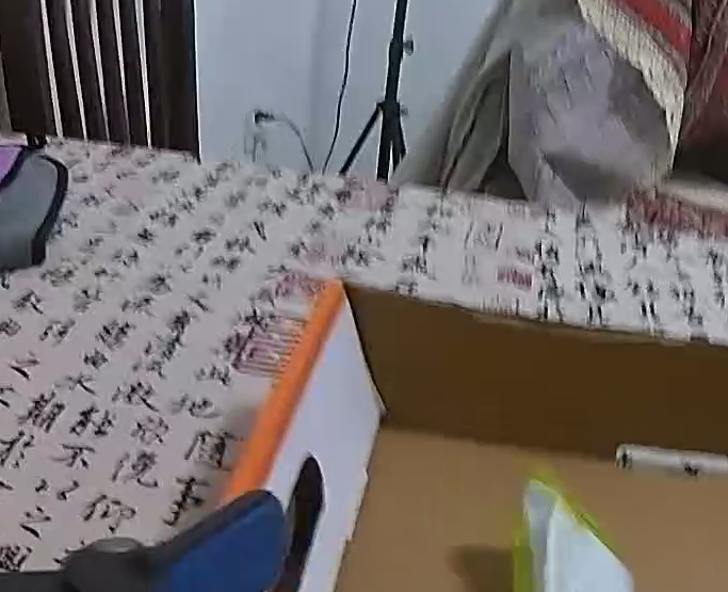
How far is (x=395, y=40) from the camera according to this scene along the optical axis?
1595 mm

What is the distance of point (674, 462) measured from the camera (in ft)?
1.11

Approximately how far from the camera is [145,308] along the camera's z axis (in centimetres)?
43.1

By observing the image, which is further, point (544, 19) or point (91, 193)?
point (544, 19)

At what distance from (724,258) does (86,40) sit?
71.6 cm

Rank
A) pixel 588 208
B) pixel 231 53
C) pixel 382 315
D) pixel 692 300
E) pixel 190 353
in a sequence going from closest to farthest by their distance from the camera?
pixel 382 315 < pixel 190 353 < pixel 692 300 < pixel 588 208 < pixel 231 53

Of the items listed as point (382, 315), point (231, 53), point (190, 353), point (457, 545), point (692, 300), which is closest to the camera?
point (457, 545)

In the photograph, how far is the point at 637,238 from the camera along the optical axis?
0.55 m

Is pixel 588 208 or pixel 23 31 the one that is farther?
pixel 588 208

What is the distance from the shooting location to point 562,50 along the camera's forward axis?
3.232ft

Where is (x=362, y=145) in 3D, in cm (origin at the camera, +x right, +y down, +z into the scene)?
(-0.8, -33.1, 175.0)

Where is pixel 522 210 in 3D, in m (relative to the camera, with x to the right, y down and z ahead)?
(0.116, -0.063, 0.579)

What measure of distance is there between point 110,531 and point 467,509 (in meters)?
0.14

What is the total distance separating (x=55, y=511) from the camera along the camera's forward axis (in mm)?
299

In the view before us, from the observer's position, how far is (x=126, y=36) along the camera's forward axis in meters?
0.94

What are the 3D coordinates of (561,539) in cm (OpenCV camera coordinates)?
(6.7, 8.6, 26.5)

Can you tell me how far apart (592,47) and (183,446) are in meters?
0.82

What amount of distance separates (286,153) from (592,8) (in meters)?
0.87

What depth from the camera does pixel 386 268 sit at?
490mm

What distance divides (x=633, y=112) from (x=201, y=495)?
798mm

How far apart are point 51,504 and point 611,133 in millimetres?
826

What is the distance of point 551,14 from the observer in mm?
1007

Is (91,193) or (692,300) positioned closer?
(692,300)
